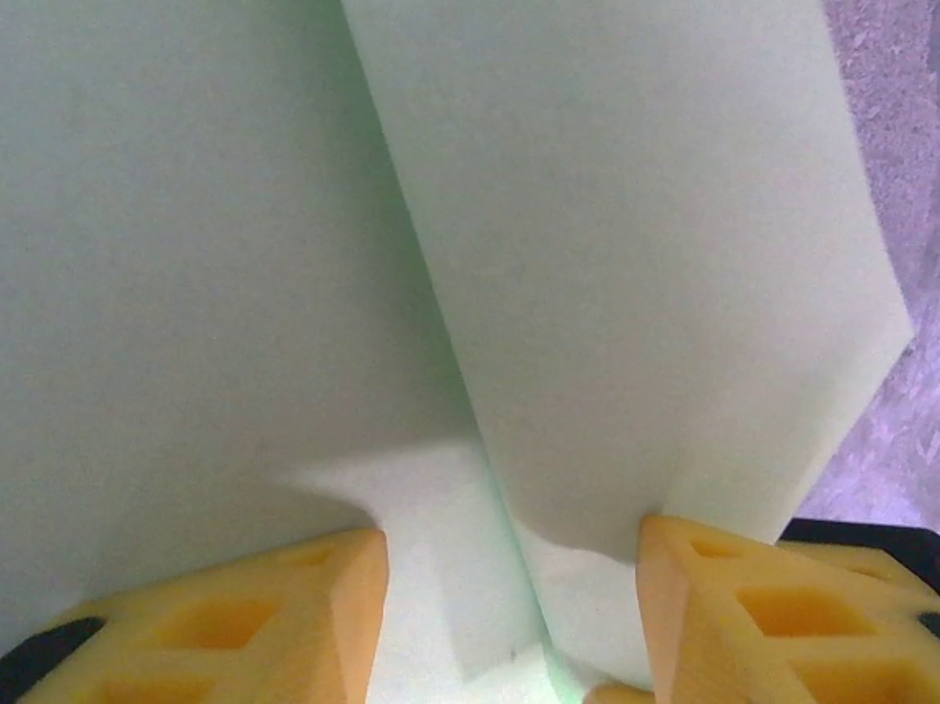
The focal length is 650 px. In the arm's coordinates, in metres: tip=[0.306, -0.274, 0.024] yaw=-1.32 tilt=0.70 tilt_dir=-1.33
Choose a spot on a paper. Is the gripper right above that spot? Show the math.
Paper: at (616, 213)
Spot straight below the gripper: (454, 510)
Gap right in the picture ≈ 0.022 m
Gap up in the picture ≈ 0.046 m
Picture right, in the arm's axes = (cos(yaw), sin(yaw)) = (cos(-1.32), sin(-1.32)) = (0.248, -0.969)
Picture up, in the arm's axes = (-sin(yaw), cos(yaw)) = (0.969, 0.248)
Move = gap right × picture right + gap up × picture up = 0.022 × (0.248, -0.969) + 0.046 × (0.969, 0.248) = (0.050, -0.010) m
Goal = tip + move = (0.306, -0.274) + (0.050, -0.010) = (0.356, -0.284) m
Length of the move = √(0.050² + (-0.010)²) = 0.051 m
Lined up (within 0.02 m)? 0.051 ≥ 0.02, so no
